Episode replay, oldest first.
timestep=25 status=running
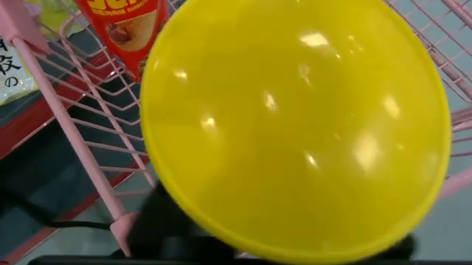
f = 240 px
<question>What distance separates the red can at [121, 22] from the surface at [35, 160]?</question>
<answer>They're about 87.3 cm apart.</answer>
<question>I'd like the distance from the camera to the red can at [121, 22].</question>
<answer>Roughly 16.9 cm.</answer>
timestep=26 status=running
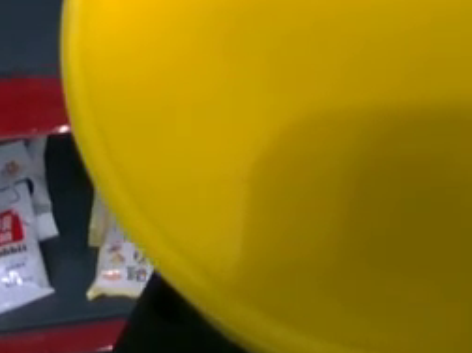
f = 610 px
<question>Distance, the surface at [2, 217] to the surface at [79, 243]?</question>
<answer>Just about 9.3 cm.</answer>
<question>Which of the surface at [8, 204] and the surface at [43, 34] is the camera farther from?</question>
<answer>The surface at [8, 204] sits farther back.</answer>
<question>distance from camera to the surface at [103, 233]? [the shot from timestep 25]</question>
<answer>I'd estimate 83.1 cm.</answer>
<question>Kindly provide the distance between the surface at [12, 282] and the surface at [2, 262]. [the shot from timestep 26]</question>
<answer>They're about 2.7 cm apart.</answer>
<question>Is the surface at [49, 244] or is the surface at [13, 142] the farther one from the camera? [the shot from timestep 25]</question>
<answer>That would be the surface at [49, 244].</answer>
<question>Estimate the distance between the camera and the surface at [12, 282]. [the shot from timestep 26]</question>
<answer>Roughly 75.2 cm.</answer>
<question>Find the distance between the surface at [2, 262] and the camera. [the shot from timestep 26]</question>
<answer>It's roughly 75.7 cm from the lens.</answer>
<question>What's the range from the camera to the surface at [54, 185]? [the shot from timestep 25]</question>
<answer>80.4 cm, roughly.</answer>
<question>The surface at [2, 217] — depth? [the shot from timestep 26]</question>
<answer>Roughly 77.3 cm.</answer>
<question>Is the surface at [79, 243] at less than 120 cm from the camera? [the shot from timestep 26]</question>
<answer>Yes</answer>
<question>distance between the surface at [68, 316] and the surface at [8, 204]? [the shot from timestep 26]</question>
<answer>Approximately 15.6 cm.</answer>
